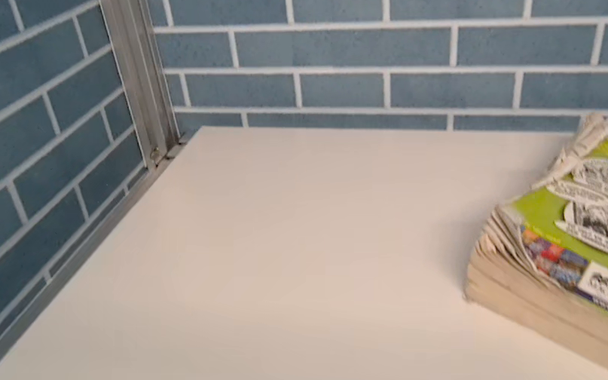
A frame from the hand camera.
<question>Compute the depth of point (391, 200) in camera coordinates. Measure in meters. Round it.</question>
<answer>about 0.39 m</answer>
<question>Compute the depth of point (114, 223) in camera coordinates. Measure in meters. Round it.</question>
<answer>about 0.42 m</answer>
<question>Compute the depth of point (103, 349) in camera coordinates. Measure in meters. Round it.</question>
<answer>about 0.31 m</answer>
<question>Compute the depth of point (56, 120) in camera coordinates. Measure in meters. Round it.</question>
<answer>about 0.44 m</answer>
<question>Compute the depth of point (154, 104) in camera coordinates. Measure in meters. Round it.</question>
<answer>about 0.53 m</answer>
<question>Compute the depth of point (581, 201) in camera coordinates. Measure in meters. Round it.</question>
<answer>about 0.30 m</answer>
